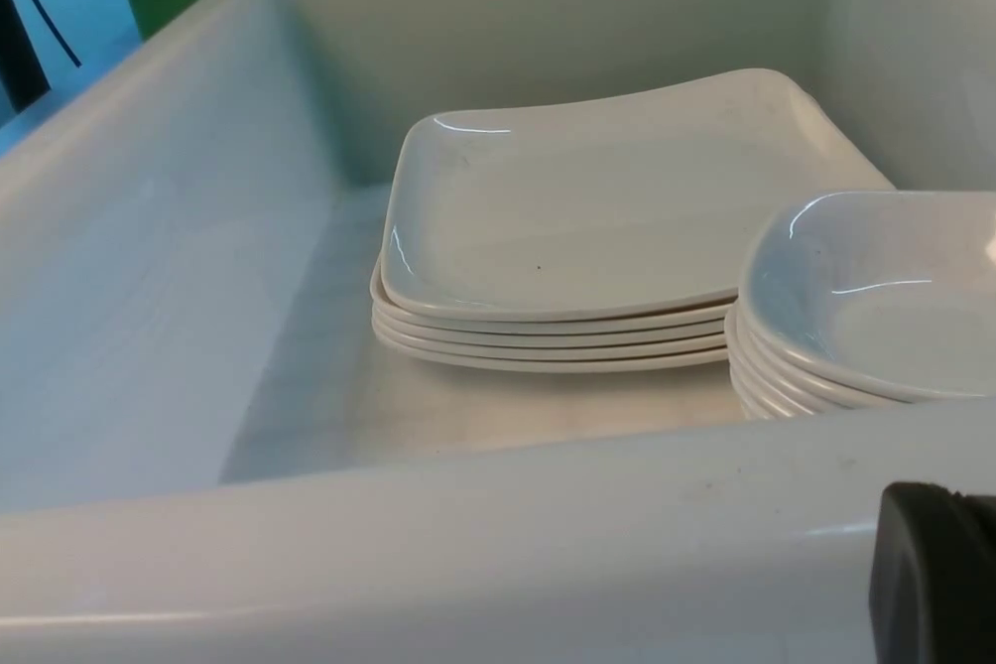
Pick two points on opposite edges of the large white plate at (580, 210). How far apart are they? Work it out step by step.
Actual span: about 23.3 cm
Opposite edges: (384, 236), (872, 165)
Span in the image = sqrt((872 - 384)^2 + (236 - 165)^2) = 493 px
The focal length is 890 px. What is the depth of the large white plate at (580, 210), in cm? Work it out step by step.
Depth = focal length * actual span / span in the image = 890 * 23.3 / 493 = 42.1 cm
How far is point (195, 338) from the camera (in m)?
0.362
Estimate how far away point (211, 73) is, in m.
0.409
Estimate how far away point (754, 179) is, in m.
0.464
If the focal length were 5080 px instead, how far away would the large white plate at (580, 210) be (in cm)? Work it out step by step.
Depth = focal length * actual span / span in the image = 5080 * 23.3 / 493 = 240.1 cm
